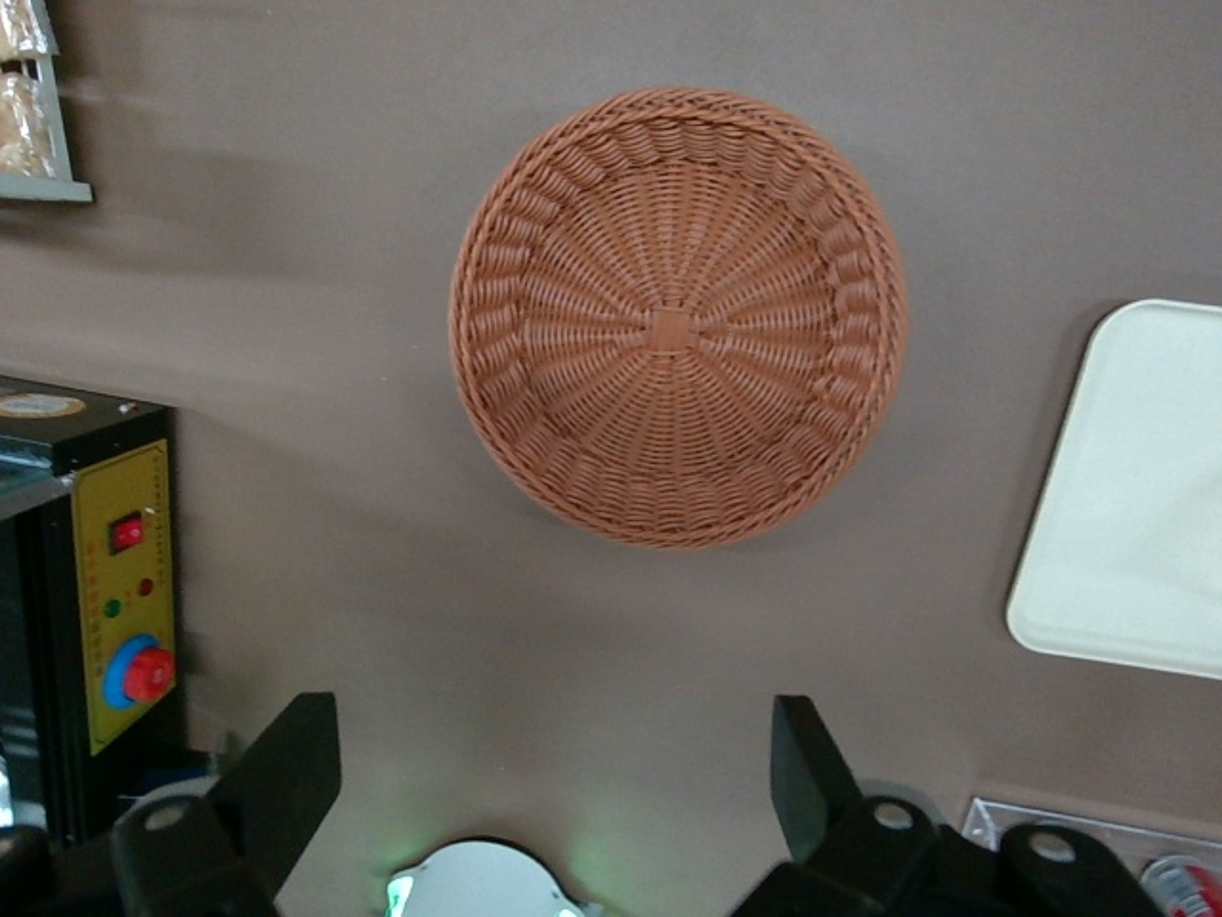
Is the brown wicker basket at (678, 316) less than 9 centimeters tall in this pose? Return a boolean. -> True
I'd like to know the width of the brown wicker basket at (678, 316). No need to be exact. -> I'd put it at 29 centimeters.
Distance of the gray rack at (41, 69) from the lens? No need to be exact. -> The depth is 50 centimeters.
